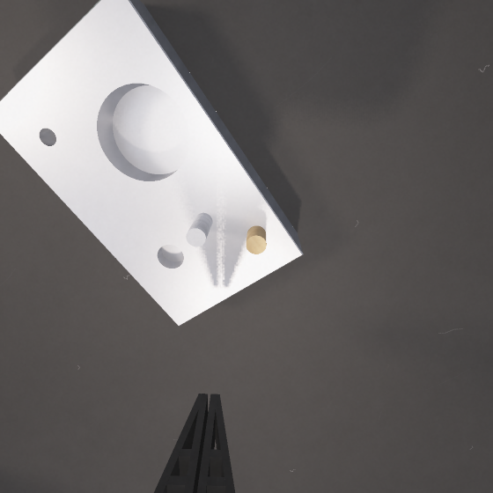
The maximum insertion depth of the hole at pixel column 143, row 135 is 15 mm.
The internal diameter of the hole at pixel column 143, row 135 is 36 mm.
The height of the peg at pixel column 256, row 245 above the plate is 11 mm.
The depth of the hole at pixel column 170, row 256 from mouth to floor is 7 mm.
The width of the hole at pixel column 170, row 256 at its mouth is 12 mm.
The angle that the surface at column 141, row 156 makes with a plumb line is 90 degrees.
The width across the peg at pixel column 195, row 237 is 8 mm.
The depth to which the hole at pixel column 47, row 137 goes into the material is 8 mm.
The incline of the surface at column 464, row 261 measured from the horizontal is 0 degrees.
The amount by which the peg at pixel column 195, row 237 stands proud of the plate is 19 mm.
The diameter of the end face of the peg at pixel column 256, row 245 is 8 mm.
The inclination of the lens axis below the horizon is 66 degrees.
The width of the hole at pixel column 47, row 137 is 7 mm.
